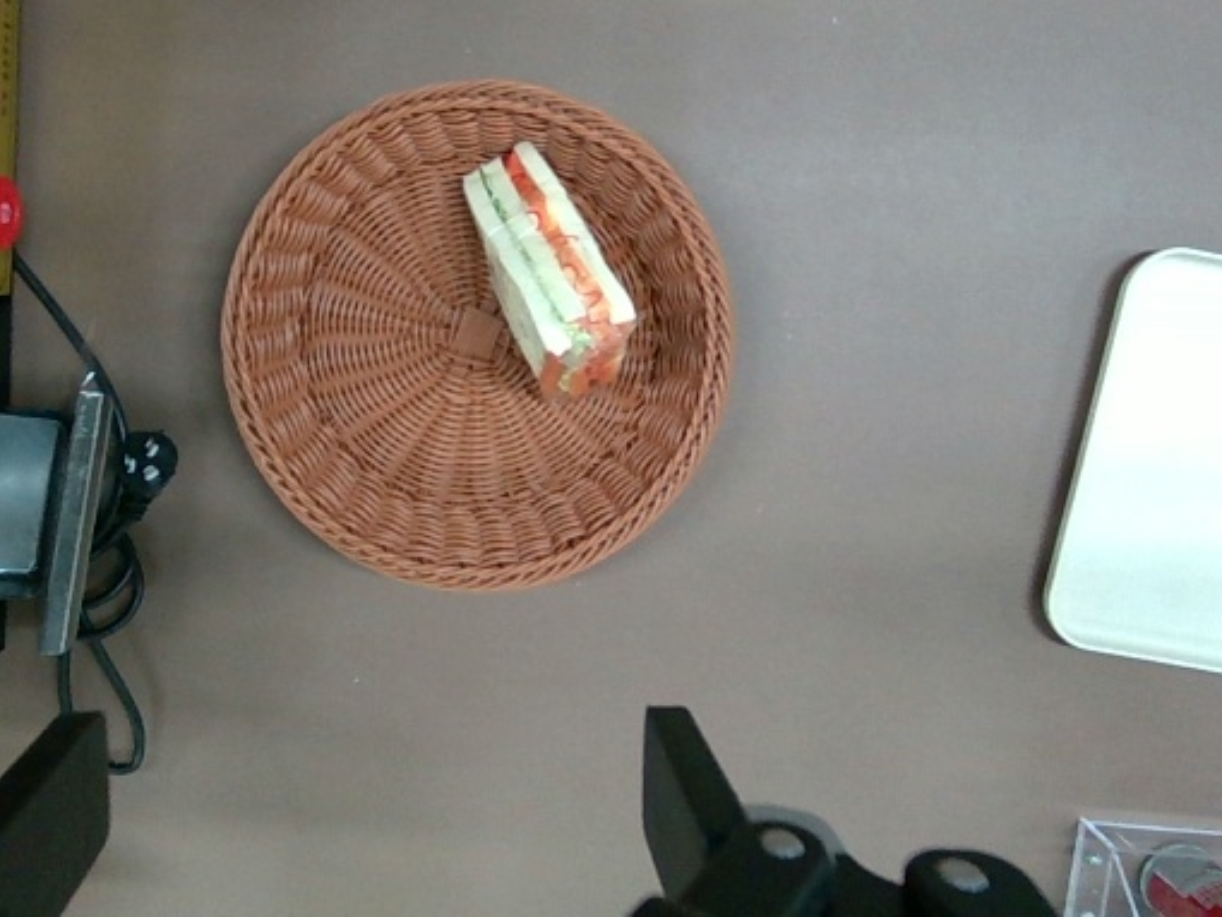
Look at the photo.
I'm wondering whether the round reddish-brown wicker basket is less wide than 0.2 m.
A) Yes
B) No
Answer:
B) No
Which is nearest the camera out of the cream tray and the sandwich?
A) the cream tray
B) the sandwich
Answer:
B) the sandwich
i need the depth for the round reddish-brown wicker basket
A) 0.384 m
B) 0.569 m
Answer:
B) 0.569 m
